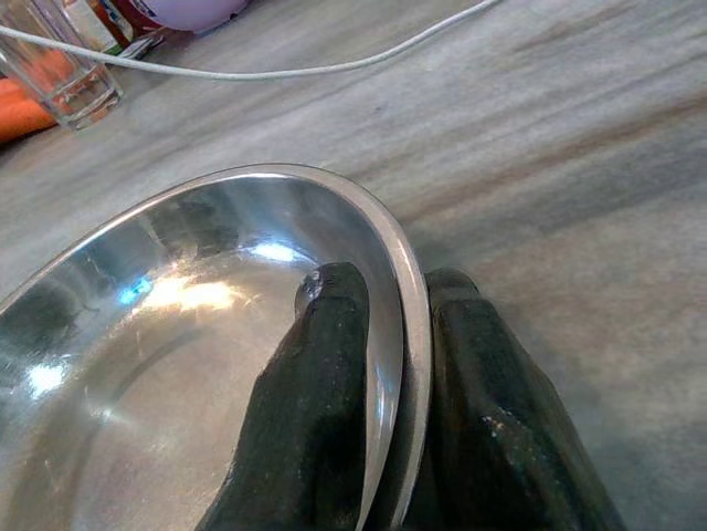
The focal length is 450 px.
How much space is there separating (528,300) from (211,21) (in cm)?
45.8

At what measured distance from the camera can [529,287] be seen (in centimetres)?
10.2

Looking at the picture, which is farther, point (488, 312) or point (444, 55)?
point (444, 55)

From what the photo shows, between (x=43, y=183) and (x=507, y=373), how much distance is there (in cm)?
40.5

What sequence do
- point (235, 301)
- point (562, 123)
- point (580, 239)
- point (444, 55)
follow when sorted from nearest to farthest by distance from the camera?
point (580, 239) → point (562, 123) → point (235, 301) → point (444, 55)

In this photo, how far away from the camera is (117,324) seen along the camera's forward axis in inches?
6.90

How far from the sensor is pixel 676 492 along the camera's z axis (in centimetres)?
7.0

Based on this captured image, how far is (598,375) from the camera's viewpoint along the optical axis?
0.275 feet

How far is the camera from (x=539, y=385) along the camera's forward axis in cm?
6.8

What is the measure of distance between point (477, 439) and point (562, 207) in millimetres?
74

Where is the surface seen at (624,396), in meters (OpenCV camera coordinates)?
(0.048, 0.024, 0.080)

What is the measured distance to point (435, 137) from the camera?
0.158 meters

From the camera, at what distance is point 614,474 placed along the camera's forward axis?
73 millimetres

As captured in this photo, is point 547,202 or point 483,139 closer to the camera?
point 547,202

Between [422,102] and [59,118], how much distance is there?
363 millimetres

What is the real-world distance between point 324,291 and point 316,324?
13 millimetres

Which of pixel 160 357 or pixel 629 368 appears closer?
pixel 629 368

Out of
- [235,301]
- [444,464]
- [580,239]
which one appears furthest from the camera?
[235,301]

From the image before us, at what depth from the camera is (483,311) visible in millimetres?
83

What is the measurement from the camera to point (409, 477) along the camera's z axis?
0.065 m

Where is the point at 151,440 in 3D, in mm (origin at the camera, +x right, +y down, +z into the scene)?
(-62, 55, 136)

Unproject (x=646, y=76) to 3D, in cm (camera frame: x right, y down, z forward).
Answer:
(8.6, -5.4, 13.3)

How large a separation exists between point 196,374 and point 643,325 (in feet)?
0.414
